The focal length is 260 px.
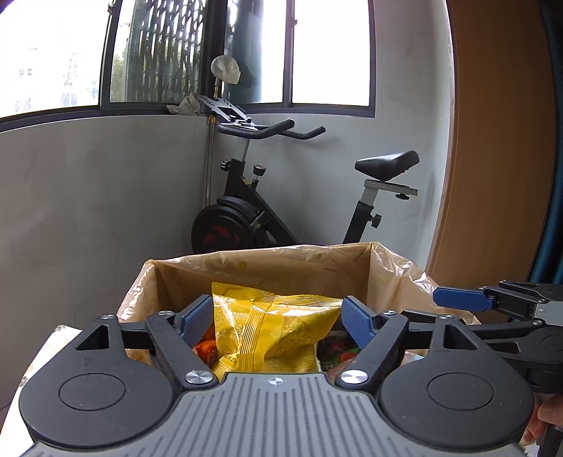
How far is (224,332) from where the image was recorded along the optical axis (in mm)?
222

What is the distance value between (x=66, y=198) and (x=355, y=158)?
4.107 ft

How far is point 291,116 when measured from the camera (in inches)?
48.45

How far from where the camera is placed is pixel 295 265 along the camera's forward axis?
31.9 centimetres

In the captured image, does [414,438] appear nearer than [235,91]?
Yes

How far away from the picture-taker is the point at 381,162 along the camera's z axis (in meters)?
0.83

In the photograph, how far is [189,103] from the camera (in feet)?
4.15

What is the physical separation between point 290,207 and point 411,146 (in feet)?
2.27

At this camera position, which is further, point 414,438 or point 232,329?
point 232,329

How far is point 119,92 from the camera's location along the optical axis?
0.99m

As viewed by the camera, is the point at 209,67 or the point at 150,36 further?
the point at 209,67

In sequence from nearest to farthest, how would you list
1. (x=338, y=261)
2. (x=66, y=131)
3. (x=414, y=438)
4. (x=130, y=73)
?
1. (x=414, y=438)
2. (x=338, y=261)
3. (x=66, y=131)
4. (x=130, y=73)

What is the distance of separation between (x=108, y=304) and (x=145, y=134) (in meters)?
0.80

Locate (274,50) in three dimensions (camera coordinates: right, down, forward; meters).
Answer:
(-0.024, -1.095, 1.270)

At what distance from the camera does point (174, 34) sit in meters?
1.19

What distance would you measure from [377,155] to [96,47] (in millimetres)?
1430

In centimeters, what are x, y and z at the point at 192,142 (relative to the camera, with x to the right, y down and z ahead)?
(-46.7, -50.3, 131.0)

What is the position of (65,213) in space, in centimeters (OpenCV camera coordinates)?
(-81.0, -8.2, 75.3)

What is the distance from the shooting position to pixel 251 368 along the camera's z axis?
0.20 m

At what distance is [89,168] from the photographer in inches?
32.17

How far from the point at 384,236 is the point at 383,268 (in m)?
0.96

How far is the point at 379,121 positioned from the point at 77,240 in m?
1.39

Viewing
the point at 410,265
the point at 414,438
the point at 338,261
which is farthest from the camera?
the point at 338,261
